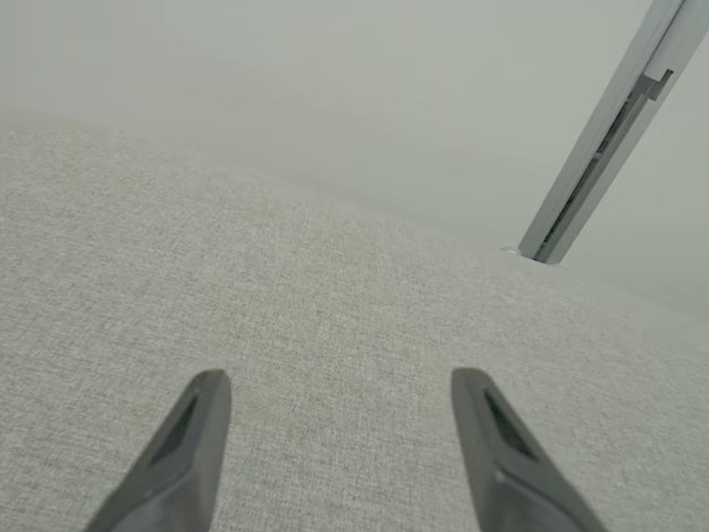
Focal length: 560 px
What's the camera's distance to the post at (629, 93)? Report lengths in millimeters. around 713 mm
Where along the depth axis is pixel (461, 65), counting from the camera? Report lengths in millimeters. around 711 mm
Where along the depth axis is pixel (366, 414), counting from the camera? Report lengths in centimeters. around 21.6 cm
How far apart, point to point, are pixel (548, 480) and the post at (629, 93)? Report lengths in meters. around 0.751 m
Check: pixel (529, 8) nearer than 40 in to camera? yes
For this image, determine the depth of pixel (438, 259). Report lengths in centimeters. around 37.5 cm
